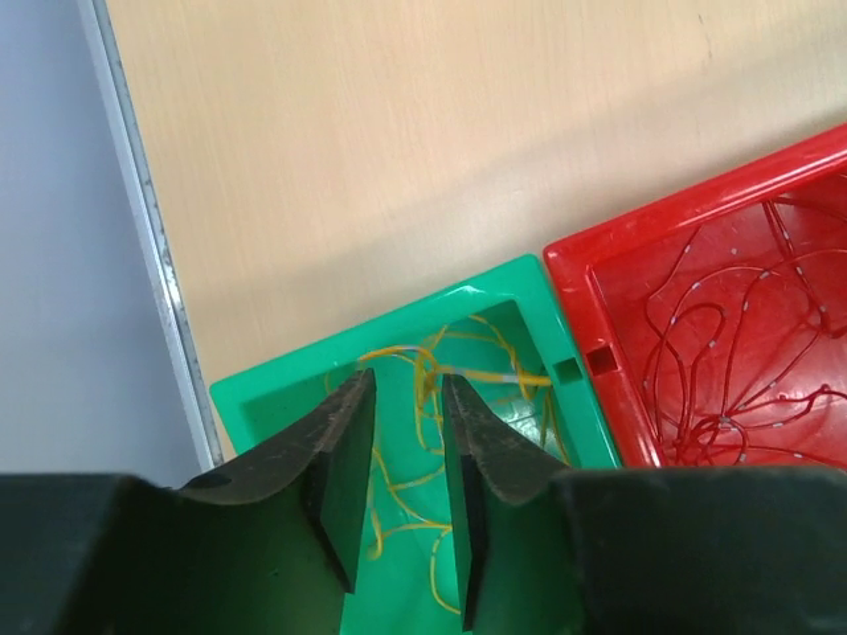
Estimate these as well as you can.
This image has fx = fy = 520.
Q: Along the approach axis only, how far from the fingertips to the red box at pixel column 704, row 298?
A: 2.0 in
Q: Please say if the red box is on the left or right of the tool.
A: right
